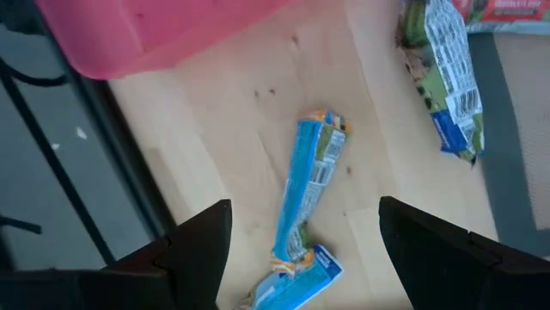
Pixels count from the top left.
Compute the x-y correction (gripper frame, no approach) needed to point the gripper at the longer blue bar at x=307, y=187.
Move the gripper 1.2 centimetres to the right and 3.8 centimetres down.
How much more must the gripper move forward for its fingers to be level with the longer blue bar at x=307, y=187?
9.5 centimetres from the fingertips.
